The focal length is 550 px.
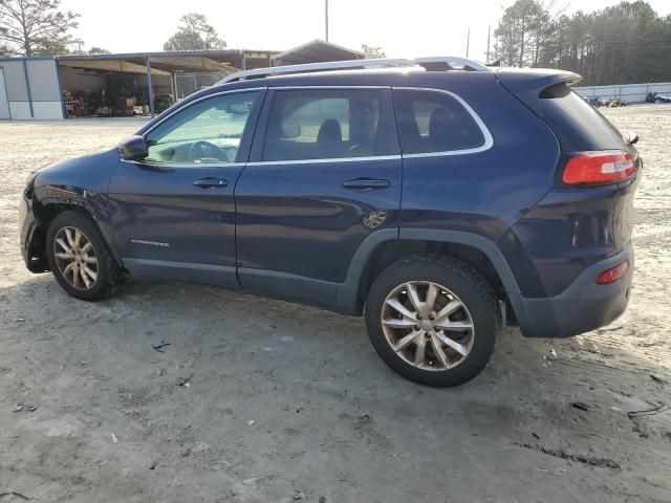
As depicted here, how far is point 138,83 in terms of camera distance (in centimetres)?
4803

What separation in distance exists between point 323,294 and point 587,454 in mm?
1729

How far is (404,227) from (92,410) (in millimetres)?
2053

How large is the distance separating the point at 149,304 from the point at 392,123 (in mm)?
2618

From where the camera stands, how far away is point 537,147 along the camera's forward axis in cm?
287

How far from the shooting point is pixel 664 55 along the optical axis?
71875 mm

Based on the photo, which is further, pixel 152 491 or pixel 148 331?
pixel 148 331

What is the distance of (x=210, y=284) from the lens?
4008 millimetres

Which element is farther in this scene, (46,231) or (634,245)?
(634,245)

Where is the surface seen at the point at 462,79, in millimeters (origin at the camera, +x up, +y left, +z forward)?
(981, -725, 3115)

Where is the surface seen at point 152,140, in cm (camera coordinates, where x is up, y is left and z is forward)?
(85, 140, 418)

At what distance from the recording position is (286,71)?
3.81 meters

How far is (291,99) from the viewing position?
367 centimetres

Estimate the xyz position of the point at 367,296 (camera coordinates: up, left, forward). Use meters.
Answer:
(-0.28, -0.20, 3.41)

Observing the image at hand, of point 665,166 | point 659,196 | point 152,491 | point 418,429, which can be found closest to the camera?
point 152,491

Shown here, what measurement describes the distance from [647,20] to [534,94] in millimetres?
85889

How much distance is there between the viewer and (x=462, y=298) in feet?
10.1

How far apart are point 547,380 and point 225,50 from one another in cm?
3314

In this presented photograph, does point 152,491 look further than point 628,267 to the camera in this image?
No

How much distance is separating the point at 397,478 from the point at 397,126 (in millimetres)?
1938

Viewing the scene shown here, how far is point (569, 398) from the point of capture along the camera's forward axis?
317 centimetres

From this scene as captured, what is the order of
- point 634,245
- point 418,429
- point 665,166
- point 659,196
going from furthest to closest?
point 665,166 > point 659,196 > point 634,245 > point 418,429

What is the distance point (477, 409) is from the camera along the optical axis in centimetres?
308
